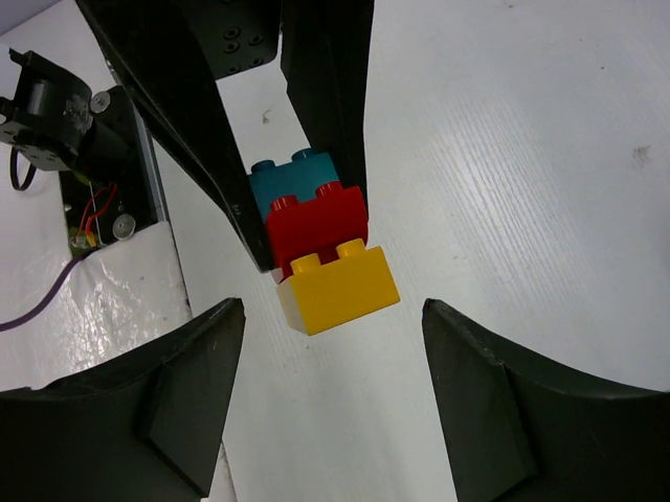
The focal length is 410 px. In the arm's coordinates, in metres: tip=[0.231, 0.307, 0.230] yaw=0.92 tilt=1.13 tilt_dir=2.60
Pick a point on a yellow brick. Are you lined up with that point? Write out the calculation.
Yellow brick: at (321, 297)
Where the gripper would land if lowered vertically: (331, 306)
Error right in the image ≈ 0.004 m
Error up in the image ≈ 0.000 m
Image right, in the arm's axes = (cos(yaw), sin(yaw)) = (cos(0.92), sin(0.92)) = (0.606, 0.796)
Image up, in the arm's axes = (-sin(yaw), cos(yaw)) = (-0.796, 0.606)
Move = error right · image right + error up · image up = 0.004 · (0.606, 0.796) + 0.000 · (-0.796, 0.606) = (0.002, 0.003) m
New position = tip + move = (0.231, 0.307) + (0.002, 0.003) = (0.233, 0.310) m
Distance to move = √(0.002² + 0.003²) = 0.004 m
Lined up (within 0.02 m)? 0.004 < 0.02, so yes
